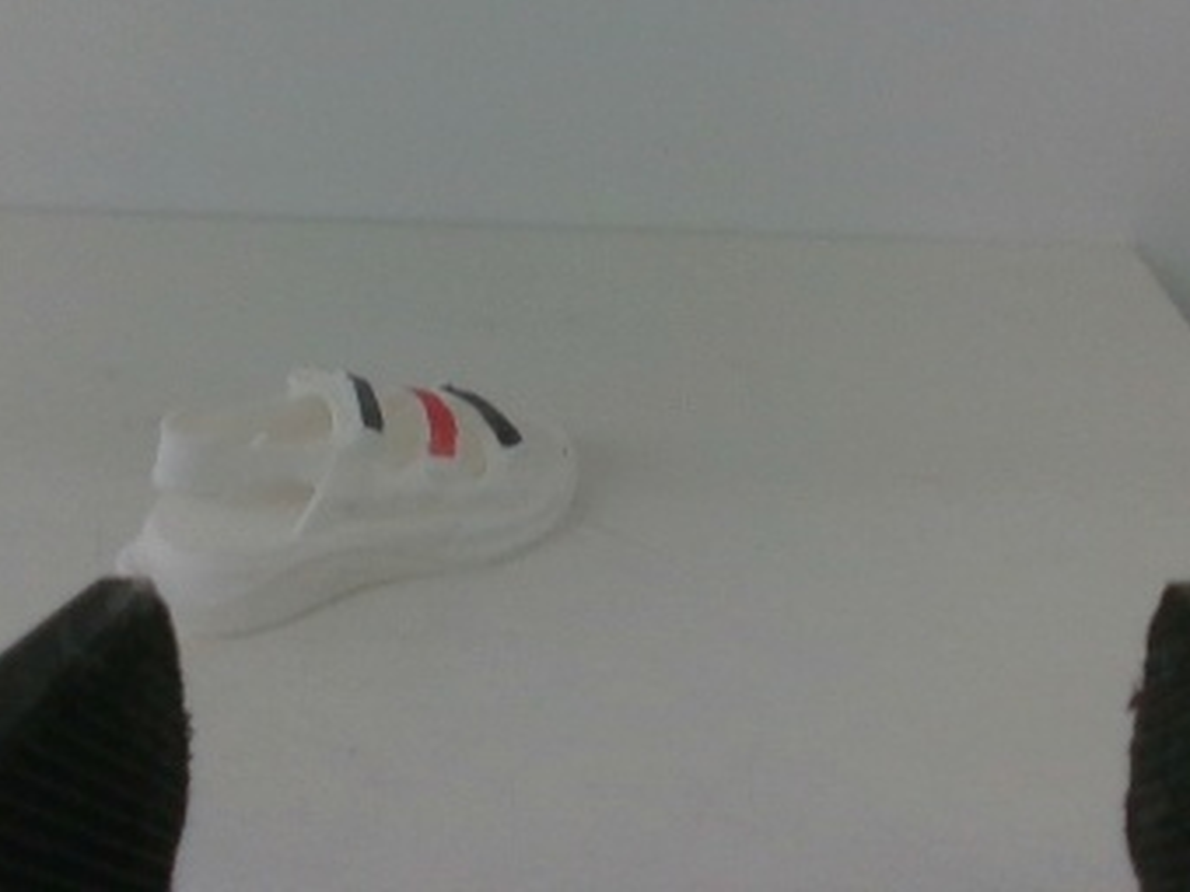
- width (the shoe) (centimeters): 6.3
- the shoe tip-to-tip length (centimeters): 11.8
